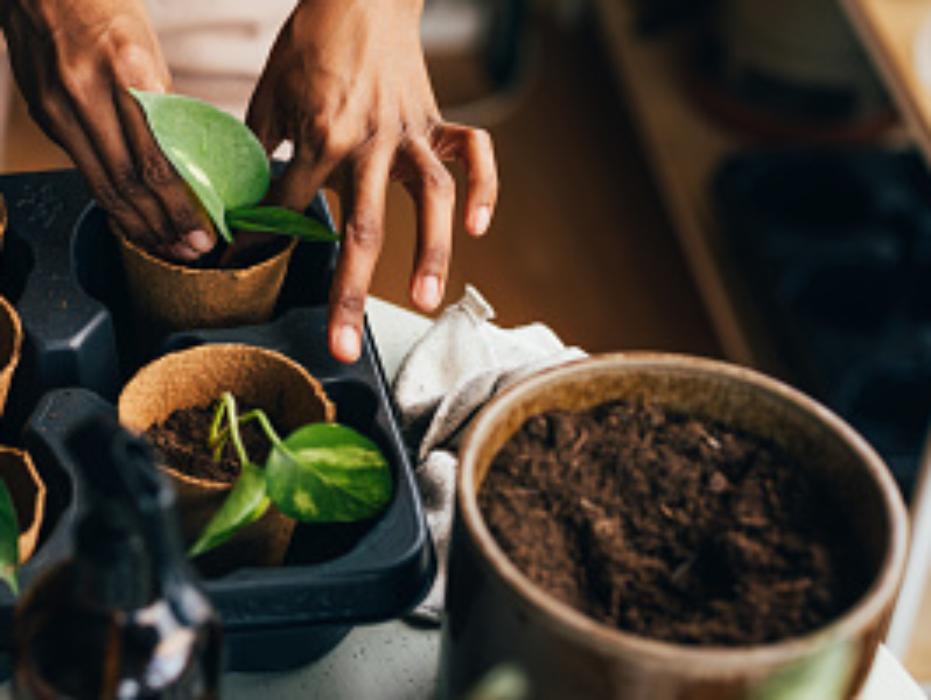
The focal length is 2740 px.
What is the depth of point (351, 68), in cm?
114.7
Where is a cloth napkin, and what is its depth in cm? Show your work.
Location: (456, 400)
Endpoints: (411, 617), (484, 299)
Size in pixels = √((484 − 411)² + (617 − 299)²) = 326 px
Real size ≈ 13.5 cm
Distance = focal length × real size / size in pixels = 2740 × 13.5 / 326 = 113.5 cm
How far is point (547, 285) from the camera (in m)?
2.098
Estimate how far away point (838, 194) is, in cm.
198.6
